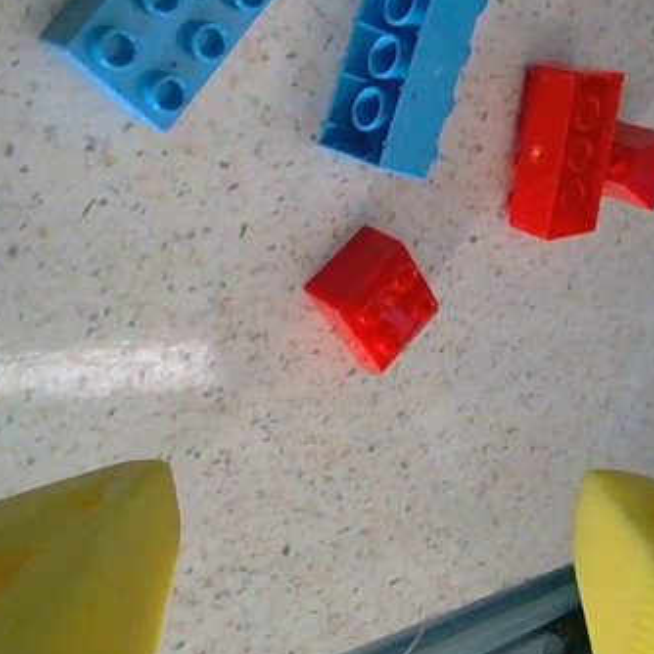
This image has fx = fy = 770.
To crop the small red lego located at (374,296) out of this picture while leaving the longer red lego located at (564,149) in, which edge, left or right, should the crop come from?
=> left
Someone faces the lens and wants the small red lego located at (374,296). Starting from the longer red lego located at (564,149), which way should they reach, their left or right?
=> right
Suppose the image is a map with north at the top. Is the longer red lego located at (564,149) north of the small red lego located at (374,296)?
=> yes
